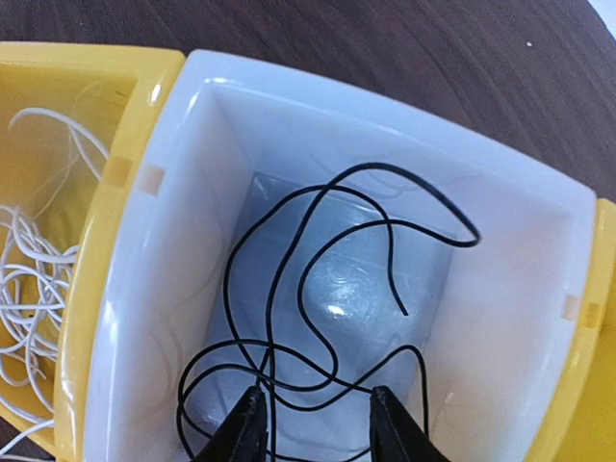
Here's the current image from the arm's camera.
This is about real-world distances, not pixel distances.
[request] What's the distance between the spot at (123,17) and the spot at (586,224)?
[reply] about 25.3 centimetres
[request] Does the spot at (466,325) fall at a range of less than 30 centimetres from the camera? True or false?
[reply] true
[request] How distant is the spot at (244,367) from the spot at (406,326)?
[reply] about 7.6 centimetres
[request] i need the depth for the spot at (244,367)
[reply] about 13.7 centimetres
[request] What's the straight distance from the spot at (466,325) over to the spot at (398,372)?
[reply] about 4.2 centimetres
